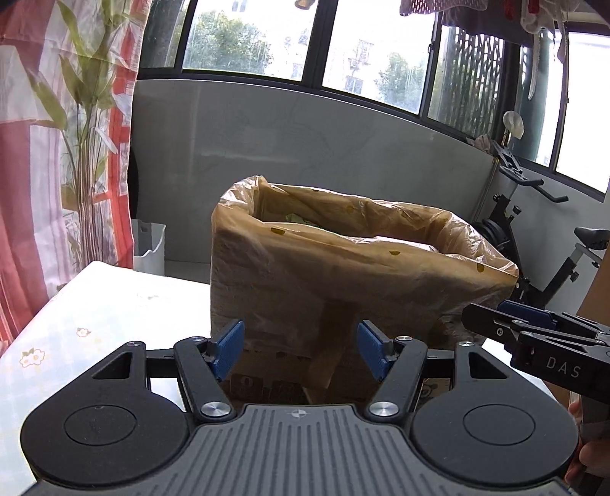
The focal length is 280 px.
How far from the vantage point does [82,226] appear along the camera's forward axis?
0.49 metres

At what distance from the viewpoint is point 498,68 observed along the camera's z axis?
147.7cm

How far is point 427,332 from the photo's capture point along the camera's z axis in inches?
9.90

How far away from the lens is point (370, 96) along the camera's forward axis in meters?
1.46

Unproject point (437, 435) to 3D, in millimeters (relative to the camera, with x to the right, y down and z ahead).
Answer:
(29, 38, 47)

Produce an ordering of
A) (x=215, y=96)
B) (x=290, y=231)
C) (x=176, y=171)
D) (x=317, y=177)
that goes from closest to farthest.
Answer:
(x=290, y=231) < (x=215, y=96) < (x=176, y=171) < (x=317, y=177)

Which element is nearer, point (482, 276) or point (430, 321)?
point (482, 276)

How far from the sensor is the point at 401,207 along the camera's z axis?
405 millimetres

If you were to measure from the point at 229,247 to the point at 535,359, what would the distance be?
26.8cm

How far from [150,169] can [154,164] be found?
3.8 cm

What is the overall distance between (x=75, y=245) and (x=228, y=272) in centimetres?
48.9

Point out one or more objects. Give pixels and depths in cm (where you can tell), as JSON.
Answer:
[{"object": "cardboard box", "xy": [343, 290], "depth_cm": 23.1}, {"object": "white bin", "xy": [149, 244]}, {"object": "table", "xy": [95, 305], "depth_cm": 38.9}, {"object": "exercise bike", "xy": [506, 220], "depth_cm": 130.8}]

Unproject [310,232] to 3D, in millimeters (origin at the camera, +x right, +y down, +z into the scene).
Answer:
(8, -19, 213)

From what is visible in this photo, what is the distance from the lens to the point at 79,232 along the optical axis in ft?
1.57

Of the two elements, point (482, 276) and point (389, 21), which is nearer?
point (482, 276)

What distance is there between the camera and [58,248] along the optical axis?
16.23 inches

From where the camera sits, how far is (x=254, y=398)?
303mm

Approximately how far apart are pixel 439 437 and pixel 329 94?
1.63m
